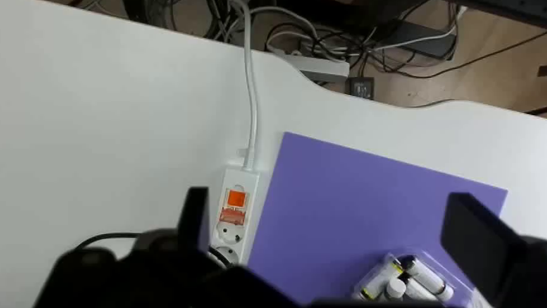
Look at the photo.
the camera and the orange switch @ (237, 198) more than 50 in apart?
a: No
b: Yes
=> a: No
the camera and point (236, 170) more than 50 in apart?
a: No
b: Yes
=> a: No
the camera and the purple sheet @ (346, 213) more than 10 in apart?
a: Yes
b: No
=> a: Yes
the camera and point (519, 62) more than 40 in apart?
a: Yes
b: No
=> a: Yes
the camera and point (476, 95) more than 130 in apart?
a: No
b: Yes
=> a: No
